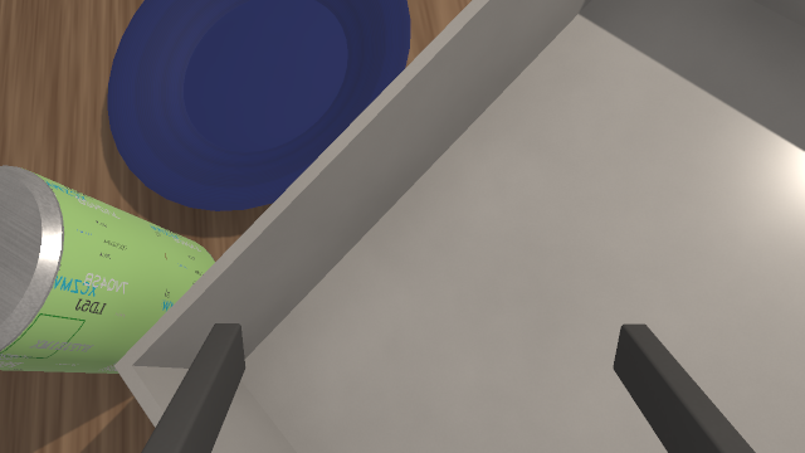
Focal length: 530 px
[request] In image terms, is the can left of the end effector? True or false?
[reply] true
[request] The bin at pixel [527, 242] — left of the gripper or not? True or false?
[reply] false
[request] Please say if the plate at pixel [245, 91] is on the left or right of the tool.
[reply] left
